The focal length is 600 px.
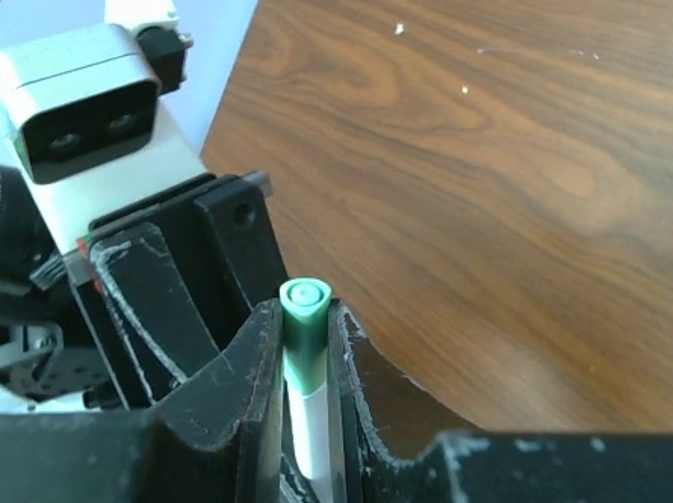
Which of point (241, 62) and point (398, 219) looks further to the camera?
point (241, 62)

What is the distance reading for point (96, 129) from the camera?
0.176 metres

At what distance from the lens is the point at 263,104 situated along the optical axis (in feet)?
1.873

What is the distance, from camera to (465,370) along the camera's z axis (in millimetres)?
366

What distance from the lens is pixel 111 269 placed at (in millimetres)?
181

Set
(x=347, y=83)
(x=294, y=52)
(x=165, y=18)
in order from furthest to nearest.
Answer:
(x=294, y=52) > (x=347, y=83) > (x=165, y=18)

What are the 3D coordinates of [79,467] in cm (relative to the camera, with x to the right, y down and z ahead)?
(-1.4, 1.2, 3.2)

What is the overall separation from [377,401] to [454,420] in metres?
0.012

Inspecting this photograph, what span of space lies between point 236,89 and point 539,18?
343 millimetres

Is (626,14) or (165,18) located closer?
(165,18)

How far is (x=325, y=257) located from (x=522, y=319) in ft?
0.589

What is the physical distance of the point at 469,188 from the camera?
0.379 metres

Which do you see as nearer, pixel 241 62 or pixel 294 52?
pixel 294 52

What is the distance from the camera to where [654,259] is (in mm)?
293

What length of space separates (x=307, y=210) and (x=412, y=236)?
0.120 metres

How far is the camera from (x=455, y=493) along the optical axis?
36 mm

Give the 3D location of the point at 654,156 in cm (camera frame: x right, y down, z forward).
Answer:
(15.7, -4.7, 29.9)

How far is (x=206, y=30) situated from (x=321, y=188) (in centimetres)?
26.0

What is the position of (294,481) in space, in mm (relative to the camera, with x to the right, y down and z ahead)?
(-13, 71, 184)

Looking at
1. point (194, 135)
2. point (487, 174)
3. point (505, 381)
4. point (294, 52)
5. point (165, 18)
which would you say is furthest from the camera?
point (194, 135)

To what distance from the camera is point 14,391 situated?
30.8 centimetres

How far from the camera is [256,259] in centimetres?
20.6

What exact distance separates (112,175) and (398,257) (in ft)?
0.821
